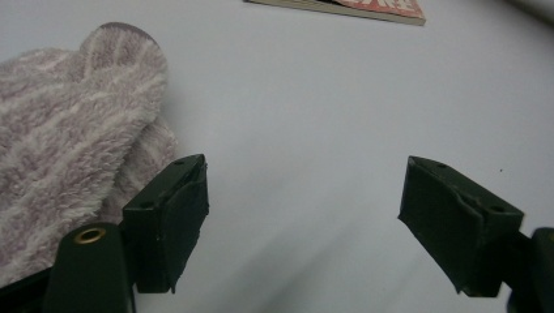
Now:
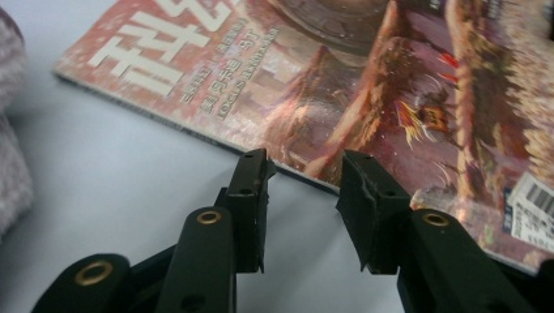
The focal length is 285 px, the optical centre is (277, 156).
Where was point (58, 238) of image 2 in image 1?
hidden
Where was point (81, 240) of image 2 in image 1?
hidden
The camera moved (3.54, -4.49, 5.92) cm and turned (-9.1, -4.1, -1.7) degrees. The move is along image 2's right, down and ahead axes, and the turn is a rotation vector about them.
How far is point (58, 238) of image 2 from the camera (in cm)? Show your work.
In image 1: hidden, so can't triangulate
Depth ≈ 10.0 cm
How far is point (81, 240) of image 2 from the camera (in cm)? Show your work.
In image 1: hidden, so can't triangulate
Depth ≈ 10.0 cm
